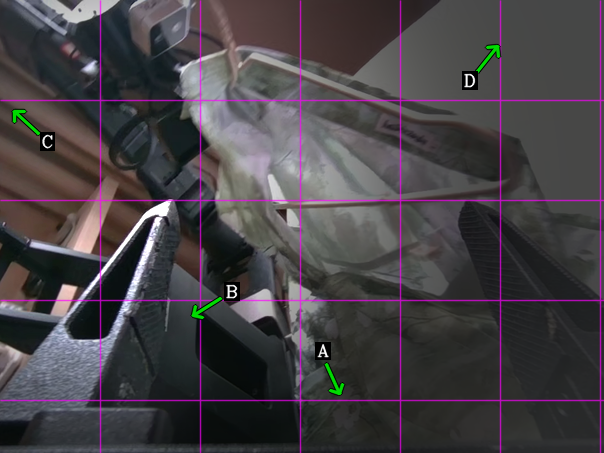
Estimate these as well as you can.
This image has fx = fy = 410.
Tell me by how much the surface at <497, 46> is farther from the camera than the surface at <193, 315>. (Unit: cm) 12.6
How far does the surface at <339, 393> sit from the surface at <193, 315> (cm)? 17.9
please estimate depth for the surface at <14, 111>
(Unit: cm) 130.2
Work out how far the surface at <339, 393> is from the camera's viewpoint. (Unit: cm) 44.0
